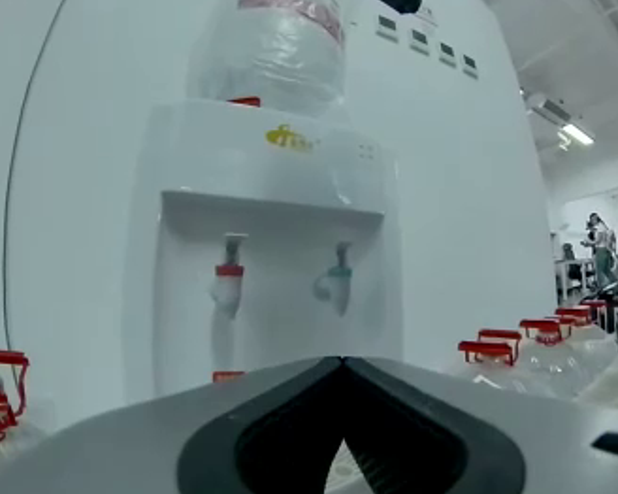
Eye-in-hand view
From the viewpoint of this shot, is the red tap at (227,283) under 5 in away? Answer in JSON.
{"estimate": false}
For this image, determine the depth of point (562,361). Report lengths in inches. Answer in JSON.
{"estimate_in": 21.6}
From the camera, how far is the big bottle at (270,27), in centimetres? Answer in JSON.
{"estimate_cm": 35.7}
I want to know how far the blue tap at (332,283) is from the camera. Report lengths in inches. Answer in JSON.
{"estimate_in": 12.1}
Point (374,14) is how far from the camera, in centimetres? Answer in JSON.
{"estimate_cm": 75.5}
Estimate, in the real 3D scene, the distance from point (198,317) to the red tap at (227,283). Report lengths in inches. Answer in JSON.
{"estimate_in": 2.4}
